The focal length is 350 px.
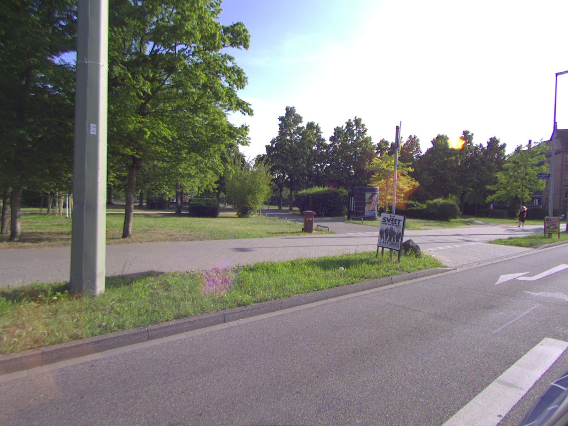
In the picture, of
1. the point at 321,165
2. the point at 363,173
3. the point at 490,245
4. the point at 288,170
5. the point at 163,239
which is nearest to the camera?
the point at 163,239

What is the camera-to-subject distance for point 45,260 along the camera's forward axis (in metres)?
6.91

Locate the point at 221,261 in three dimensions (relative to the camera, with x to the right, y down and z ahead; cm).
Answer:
(-136, 102, 768)

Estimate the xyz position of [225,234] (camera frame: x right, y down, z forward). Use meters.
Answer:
(-2.13, 0.76, 12.84)

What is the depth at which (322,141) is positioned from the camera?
53.8 m

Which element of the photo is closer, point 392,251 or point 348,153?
point 392,251

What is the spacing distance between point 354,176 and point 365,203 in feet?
77.2

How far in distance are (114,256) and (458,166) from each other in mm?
57203

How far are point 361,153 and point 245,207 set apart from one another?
25317 millimetres

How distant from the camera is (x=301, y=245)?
35.8 feet

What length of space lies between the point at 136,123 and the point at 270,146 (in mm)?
38644

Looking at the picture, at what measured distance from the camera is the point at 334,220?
999 inches

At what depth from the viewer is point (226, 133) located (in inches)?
464

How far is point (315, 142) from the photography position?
54.9 metres

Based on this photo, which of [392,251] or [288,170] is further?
[288,170]

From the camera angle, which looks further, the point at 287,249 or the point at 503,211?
the point at 503,211

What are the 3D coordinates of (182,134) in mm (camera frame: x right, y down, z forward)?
(-3515, -2629, 12164)

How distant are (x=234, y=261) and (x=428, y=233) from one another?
12875 millimetres

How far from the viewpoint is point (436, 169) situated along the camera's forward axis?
57.3m

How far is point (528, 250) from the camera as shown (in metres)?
13.4

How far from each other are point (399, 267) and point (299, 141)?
39758 mm

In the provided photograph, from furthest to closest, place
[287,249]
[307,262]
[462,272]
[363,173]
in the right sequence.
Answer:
[363,173] → [287,249] → [462,272] → [307,262]

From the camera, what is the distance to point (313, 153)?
4909 centimetres
